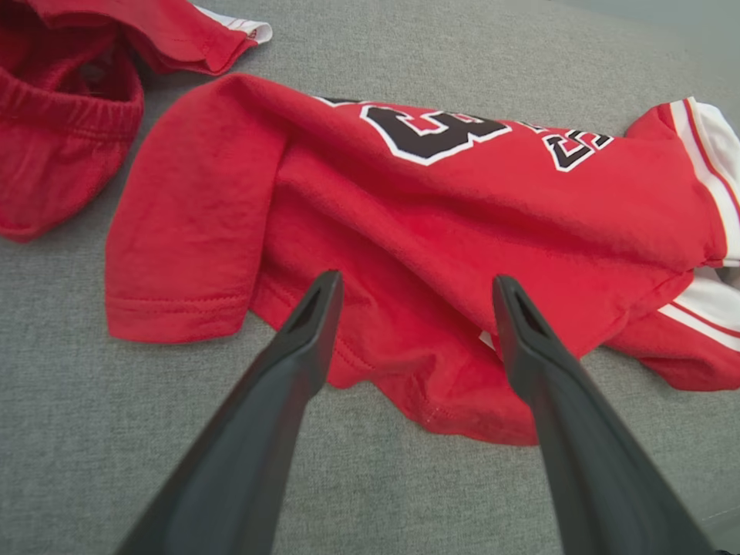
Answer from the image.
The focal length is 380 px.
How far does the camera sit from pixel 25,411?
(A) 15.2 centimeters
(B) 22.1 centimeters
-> (A) 15.2 centimeters
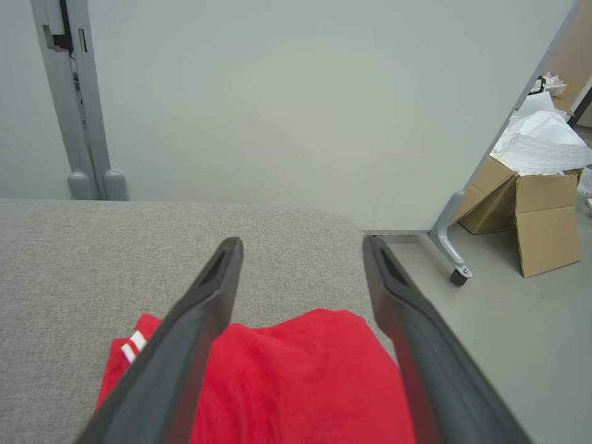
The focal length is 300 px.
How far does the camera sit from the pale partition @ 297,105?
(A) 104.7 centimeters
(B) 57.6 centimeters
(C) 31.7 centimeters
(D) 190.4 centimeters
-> (B) 57.6 centimeters
